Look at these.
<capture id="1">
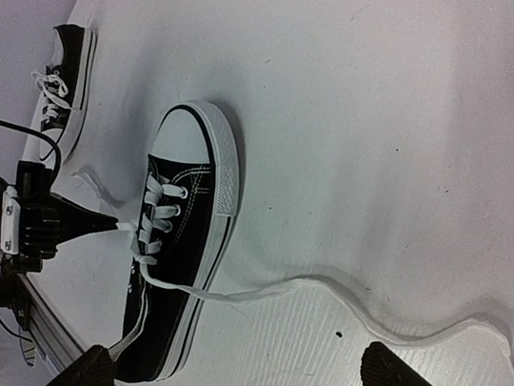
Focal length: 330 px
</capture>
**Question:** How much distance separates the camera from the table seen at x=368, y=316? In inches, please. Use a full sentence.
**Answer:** The camera sees the table seen at x=368, y=316 at a depth of 7.5 inches.

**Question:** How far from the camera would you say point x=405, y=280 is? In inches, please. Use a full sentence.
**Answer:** From the viewpoint of this photo, point x=405, y=280 is 7.2 inches away.

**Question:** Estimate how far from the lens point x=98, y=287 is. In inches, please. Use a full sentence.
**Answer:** Relative to the camera, point x=98, y=287 sits at a depth of 13.9 inches.

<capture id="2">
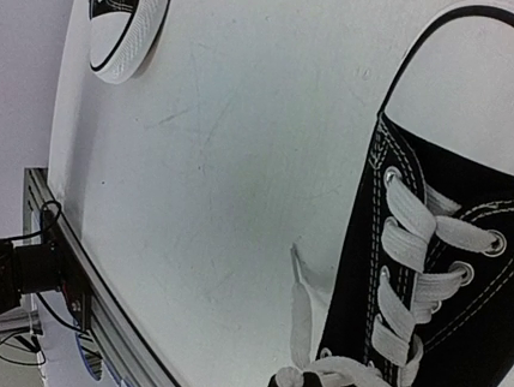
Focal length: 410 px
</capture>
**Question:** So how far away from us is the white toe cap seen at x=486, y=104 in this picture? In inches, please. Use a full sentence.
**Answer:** The white toe cap seen at x=486, y=104 appears at a camera distance of 4.2 inches.

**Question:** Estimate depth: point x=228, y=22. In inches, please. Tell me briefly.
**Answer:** The camera's distance to point x=228, y=22 comes out to 10.0 inches.

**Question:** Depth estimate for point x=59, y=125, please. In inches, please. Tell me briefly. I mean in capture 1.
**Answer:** Along the camera's viewing axis, point x=59, y=125 is 16.5 inches out.

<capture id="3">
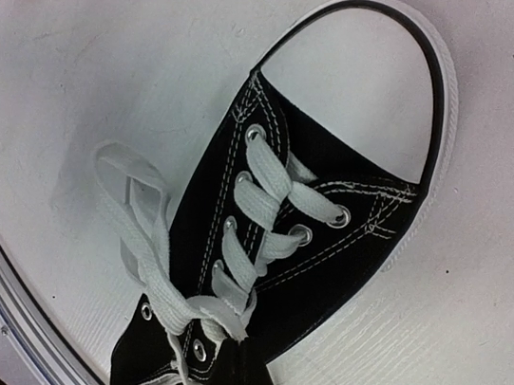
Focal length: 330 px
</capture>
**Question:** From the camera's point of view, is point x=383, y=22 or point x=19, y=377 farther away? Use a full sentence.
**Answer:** When point x=19, y=377 and point x=383, y=22 are compared by camera distance, the farther is point x=19, y=377.

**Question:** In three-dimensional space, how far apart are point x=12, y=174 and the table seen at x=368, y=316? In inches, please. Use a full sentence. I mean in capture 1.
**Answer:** The direct distance between point x=12, y=174 and the table seen at x=368, y=316 works out to 30.2 inches.

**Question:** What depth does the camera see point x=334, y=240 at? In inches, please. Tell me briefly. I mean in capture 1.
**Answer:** The distance between the lens and point x=334, y=240 is 8.4 inches.

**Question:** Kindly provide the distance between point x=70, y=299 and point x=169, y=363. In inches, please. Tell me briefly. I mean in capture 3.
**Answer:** Going straight from point x=70, y=299 to point x=169, y=363 covers 5.2 inches.

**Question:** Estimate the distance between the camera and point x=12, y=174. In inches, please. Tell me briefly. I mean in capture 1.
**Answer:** The camera's distance to point x=12, y=174 comes out to 24.0 inches.

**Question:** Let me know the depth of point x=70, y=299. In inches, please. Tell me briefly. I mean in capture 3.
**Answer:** Measured from the camera, point x=70, y=299 is 8.8 inches away.

